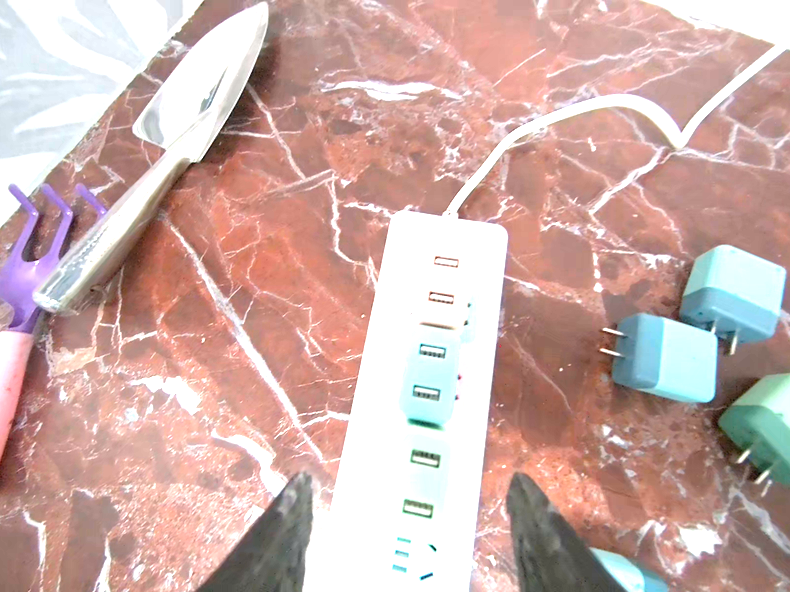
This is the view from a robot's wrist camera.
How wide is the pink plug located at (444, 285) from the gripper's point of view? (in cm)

2.6 centimetres

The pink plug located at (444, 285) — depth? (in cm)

16.4 centimetres

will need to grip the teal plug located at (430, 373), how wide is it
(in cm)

2.6 centimetres

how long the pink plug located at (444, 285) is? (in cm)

4.2 centimetres

